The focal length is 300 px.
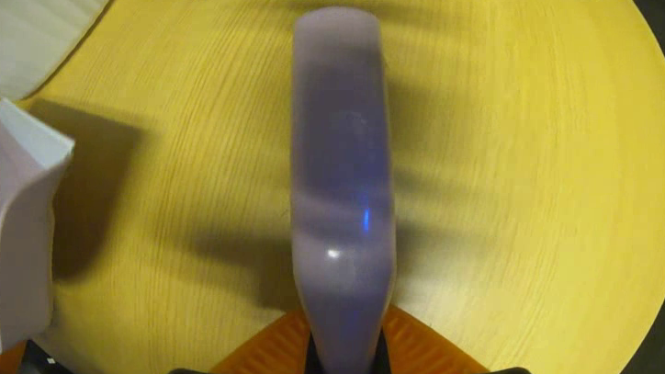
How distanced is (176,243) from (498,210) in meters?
0.156

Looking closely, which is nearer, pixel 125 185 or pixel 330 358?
pixel 330 358

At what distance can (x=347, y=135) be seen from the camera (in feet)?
0.302

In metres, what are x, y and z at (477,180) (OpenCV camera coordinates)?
(0.068, -0.004, 0.125)

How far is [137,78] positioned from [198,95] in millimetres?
50

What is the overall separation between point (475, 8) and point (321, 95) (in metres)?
0.131

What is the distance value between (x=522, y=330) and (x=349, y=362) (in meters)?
0.105

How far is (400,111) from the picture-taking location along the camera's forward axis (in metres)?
0.129

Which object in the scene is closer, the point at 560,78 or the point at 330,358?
the point at 330,358

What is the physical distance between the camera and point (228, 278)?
0.124m

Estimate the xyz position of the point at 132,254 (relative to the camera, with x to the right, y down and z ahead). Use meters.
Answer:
(-0.106, 0.039, 0.125)

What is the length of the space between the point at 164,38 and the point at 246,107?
0.086 meters

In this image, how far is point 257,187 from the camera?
127 millimetres

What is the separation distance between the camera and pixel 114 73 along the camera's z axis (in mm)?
133

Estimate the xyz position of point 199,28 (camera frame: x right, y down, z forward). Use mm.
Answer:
(-77, -105, 134)

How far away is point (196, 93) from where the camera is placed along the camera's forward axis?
131 mm

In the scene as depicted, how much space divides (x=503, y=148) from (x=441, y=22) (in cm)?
8.6

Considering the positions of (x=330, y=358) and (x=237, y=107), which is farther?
(x=237, y=107)

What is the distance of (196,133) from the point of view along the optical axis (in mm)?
129

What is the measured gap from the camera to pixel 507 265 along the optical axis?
12.2cm

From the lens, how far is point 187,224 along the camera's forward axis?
126 millimetres
